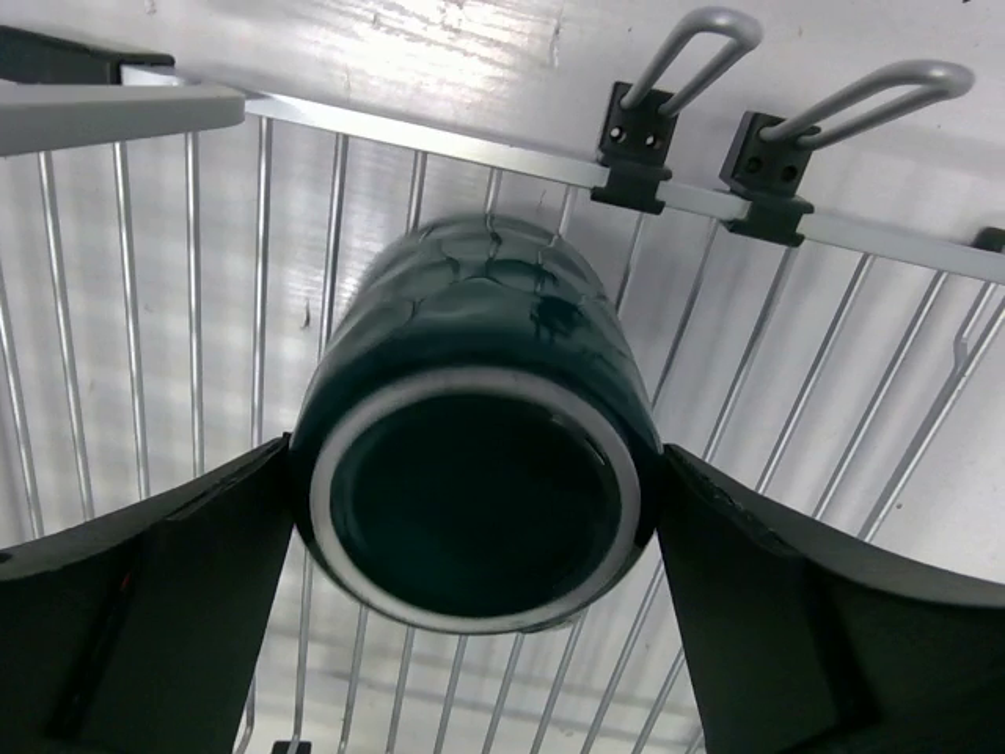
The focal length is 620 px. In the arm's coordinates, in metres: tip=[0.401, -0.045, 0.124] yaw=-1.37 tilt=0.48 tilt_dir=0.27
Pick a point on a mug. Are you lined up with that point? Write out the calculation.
Mug: pixel (476, 440)
Spot straight below the gripper: (475, 454)
Gap right in the picture ~ 0.003 m
Gap up in the picture ~ 0.018 m
Picture right, in the arm's axes = (cos(yaw), sin(yaw)) = (cos(-1.37), sin(-1.37)) = (0.199, -0.980)
Picture up, in the arm's axes = (-sin(yaw), cos(yaw)) = (0.980, 0.199)
Move = gap right * picture right + gap up * picture up = 0.003 * (0.199, -0.980) + 0.018 * (0.980, 0.199) = (0.018, 0.001) m
Target = tip + move = (0.401, -0.045) + (0.018, 0.001) = (0.419, -0.044) m
Length of the move = sqrt(0.018**2 + 0.001**2) = 0.018 m
Lined up (within 0.02 m)? 0.018 < 0.02, so yes
